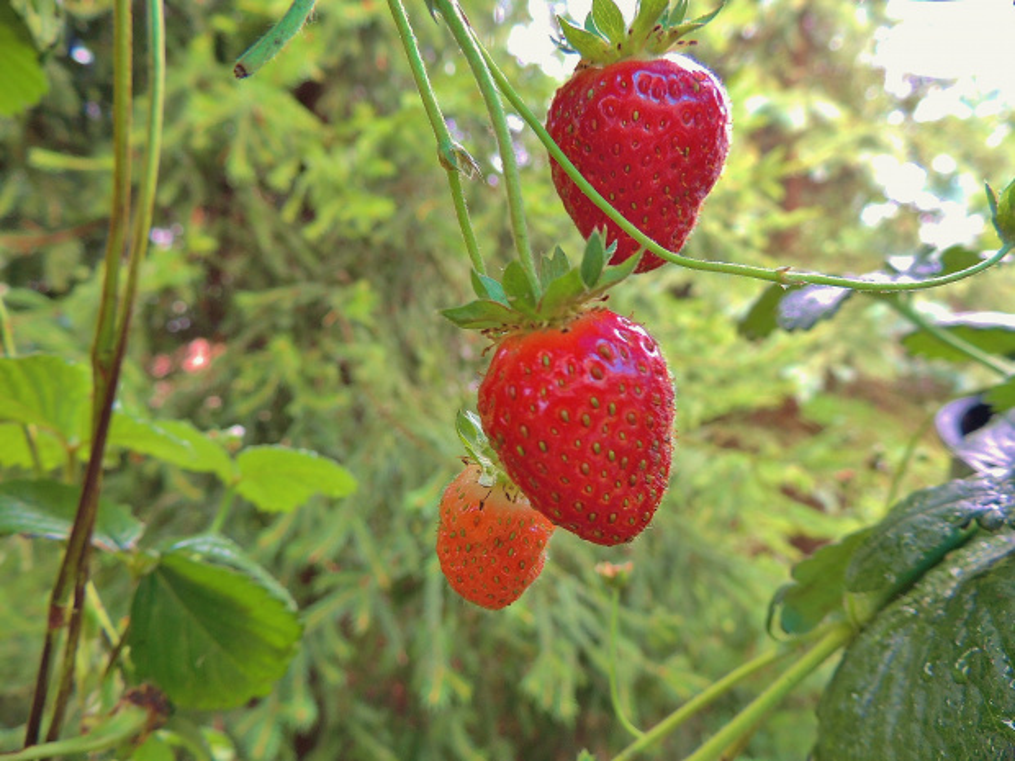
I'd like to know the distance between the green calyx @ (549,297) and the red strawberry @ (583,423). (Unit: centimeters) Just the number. 1.9
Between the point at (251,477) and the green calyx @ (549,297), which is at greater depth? point at (251,477)
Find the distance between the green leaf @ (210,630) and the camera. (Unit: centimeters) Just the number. 17.8
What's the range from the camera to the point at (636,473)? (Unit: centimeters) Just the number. 12.7
